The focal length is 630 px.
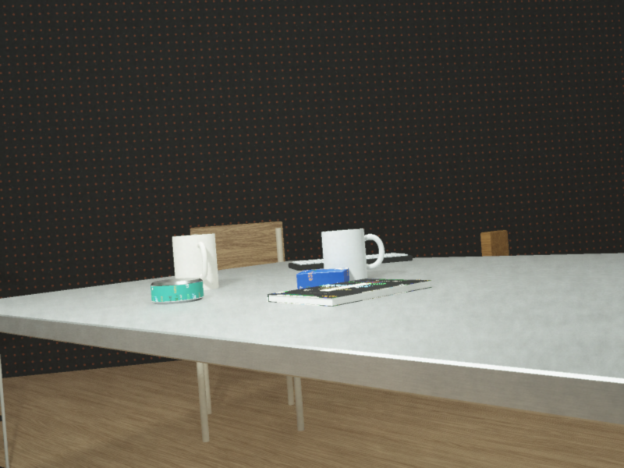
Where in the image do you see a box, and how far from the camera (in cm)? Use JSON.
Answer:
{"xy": [321, 277], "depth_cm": 107.5}

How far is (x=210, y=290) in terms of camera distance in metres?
1.183

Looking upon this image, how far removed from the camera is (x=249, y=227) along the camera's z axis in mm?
2872

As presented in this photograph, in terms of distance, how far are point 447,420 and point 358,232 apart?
1613mm

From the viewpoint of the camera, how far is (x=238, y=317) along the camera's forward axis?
783 millimetres

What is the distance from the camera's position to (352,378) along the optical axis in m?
0.528

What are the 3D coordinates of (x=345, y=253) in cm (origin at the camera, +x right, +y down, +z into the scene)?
(6.1, 3.6, 114.2)

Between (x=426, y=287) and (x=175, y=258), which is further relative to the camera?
(x=175, y=258)

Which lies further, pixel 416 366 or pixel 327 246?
pixel 327 246

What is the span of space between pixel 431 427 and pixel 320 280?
1583mm

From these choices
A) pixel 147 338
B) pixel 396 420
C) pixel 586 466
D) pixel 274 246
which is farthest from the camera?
pixel 274 246

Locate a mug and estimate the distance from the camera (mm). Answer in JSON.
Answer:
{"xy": [196, 258], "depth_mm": 1194}

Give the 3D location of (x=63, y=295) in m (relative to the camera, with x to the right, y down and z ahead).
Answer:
(-0.527, 0.130, 1.327)

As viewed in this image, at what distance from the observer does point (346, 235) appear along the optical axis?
3.745 feet

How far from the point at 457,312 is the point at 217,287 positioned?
63.3 cm

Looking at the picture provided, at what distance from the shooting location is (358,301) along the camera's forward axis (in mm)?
855

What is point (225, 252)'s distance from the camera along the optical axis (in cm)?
285.7

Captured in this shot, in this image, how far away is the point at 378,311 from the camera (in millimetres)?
747

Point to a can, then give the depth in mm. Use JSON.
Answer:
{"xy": [177, 291], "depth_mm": 993}

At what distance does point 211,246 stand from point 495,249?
70.01 inches
